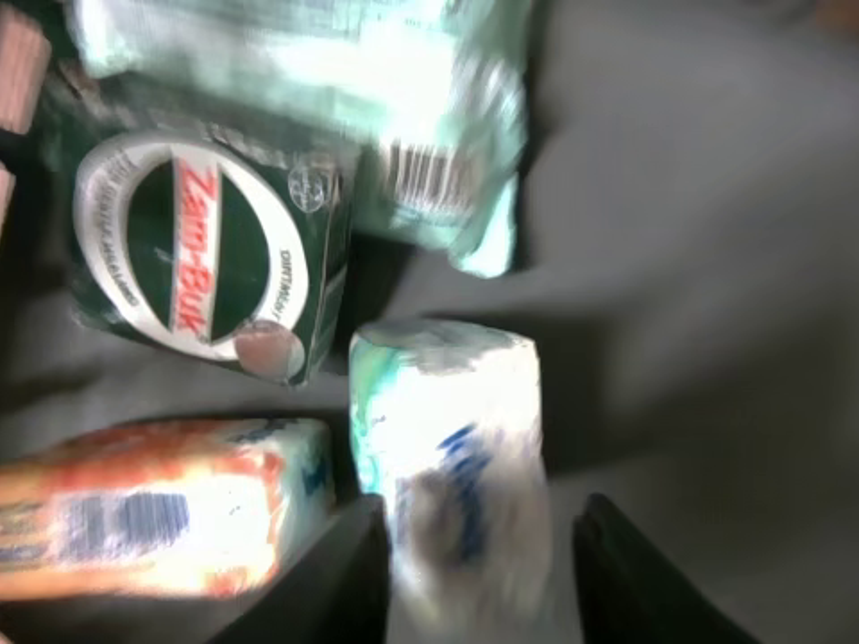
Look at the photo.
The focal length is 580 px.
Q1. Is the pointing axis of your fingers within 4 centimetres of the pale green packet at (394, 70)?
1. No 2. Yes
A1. 1

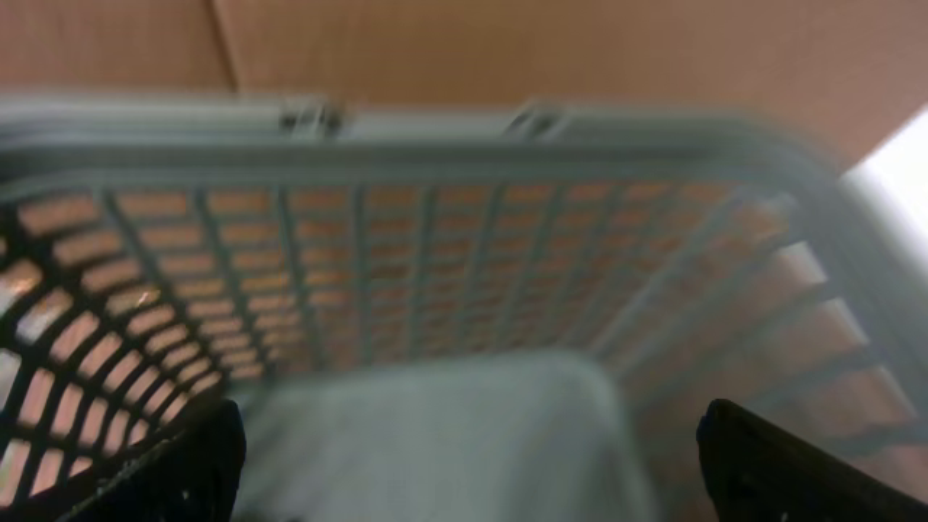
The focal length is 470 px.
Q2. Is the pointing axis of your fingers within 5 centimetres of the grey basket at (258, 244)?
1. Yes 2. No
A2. 2

